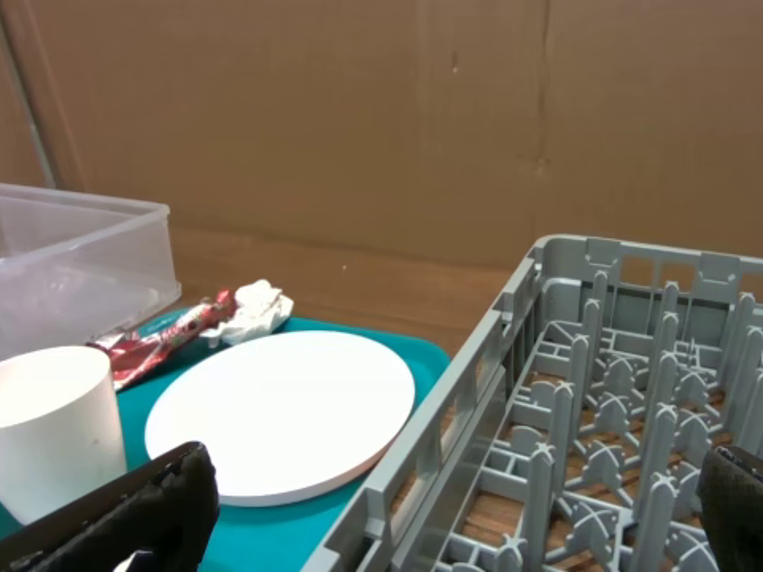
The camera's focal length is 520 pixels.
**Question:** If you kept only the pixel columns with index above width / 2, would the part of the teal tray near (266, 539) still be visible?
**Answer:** no

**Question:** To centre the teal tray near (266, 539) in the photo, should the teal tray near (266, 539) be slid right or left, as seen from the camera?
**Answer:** right

